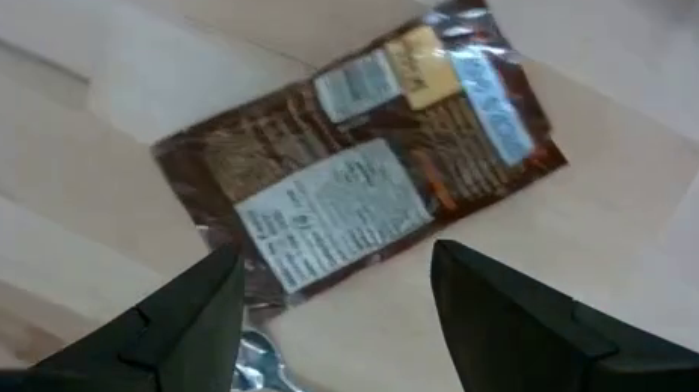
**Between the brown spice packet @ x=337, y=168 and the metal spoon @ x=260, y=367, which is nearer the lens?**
the brown spice packet

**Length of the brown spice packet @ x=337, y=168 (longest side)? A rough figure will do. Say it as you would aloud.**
five inches

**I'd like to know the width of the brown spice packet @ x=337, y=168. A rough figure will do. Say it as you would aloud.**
three inches

